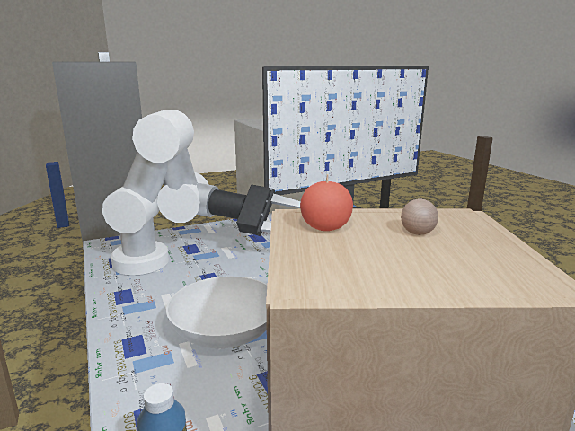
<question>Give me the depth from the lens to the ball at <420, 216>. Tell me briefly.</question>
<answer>The ball at <420, 216> sits about 49.7 cm away.</answer>
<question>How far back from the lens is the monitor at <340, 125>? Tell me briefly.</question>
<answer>The depth is 113.9 cm.</answer>
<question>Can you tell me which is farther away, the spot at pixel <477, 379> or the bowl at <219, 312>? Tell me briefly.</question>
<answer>The bowl at <219, 312> is more distant.</answer>
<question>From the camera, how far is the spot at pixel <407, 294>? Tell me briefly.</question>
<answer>Roughly 38.9 cm from the viewpoint.</answer>
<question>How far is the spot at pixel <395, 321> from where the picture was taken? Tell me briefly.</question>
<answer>It's roughly 37.0 cm from the lens.</answer>
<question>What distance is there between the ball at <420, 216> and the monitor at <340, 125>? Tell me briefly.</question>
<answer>I'd say 68.5 cm.</answer>
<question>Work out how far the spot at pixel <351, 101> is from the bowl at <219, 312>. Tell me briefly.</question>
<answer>65.0 cm</answer>
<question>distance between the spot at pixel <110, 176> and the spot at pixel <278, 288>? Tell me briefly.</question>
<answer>approx 202.4 cm</answer>
